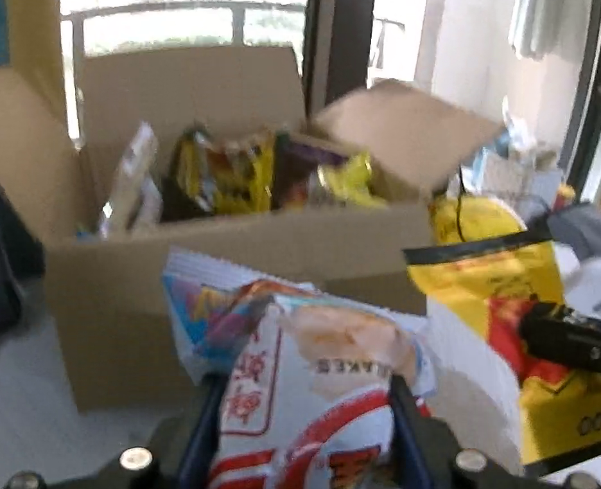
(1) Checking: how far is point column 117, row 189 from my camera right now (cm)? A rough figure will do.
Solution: About 29 cm.
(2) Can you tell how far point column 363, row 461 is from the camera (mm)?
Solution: About 83 mm.
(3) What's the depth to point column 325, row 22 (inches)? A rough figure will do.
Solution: About 18 in.
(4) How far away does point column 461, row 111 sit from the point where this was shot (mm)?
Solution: About 347 mm.
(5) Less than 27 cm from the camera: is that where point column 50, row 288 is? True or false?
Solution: True.
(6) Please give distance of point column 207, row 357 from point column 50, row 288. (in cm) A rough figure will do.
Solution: About 14 cm.
